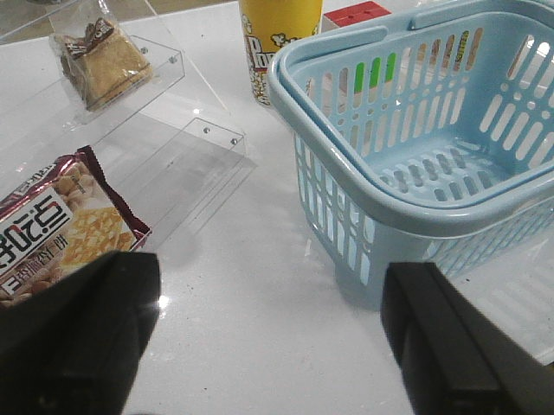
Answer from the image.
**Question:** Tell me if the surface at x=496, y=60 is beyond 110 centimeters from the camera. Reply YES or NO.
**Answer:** NO

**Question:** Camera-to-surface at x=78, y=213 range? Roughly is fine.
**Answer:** 38 centimeters

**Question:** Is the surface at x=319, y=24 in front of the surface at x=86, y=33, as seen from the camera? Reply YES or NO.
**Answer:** NO

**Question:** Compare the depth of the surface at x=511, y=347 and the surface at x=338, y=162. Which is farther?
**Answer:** the surface at x=338, y=162

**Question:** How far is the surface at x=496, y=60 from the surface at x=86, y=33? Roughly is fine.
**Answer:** 44 centimeters

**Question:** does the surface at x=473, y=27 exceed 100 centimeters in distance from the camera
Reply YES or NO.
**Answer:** NO

